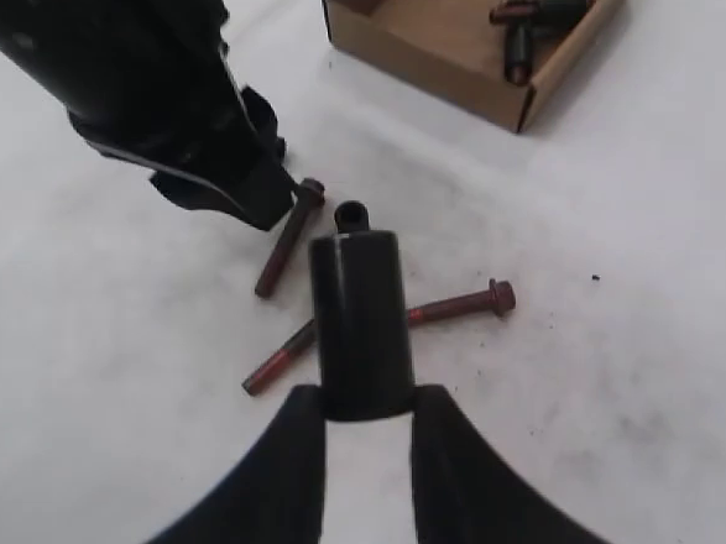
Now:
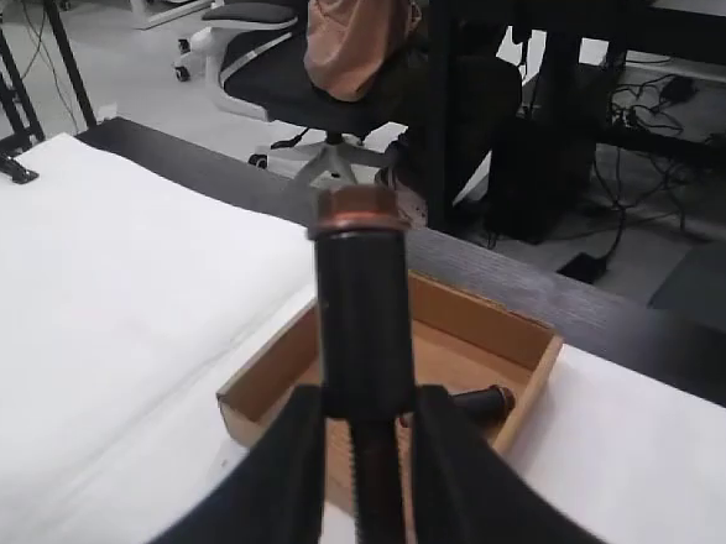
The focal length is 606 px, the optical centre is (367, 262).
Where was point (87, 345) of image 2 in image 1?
out of view
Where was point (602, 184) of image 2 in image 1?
out of view
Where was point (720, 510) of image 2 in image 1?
out of view
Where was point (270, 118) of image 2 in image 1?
out of view
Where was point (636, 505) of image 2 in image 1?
[695, 96]
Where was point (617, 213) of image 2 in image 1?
out of view
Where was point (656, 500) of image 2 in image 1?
[714, 93]
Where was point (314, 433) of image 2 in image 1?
on the gripper
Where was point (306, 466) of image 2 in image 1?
on the gripper
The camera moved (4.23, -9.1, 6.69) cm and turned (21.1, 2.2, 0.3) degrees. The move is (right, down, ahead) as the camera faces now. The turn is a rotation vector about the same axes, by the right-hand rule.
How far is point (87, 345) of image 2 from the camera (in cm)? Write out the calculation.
Same point in image 1: out of view, so can't triangulate
Depth ≈ 44.4 cm
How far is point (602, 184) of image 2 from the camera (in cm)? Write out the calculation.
Same point in image 1: out of view, so can't triangulate
Depth ≈ 189.4 cm
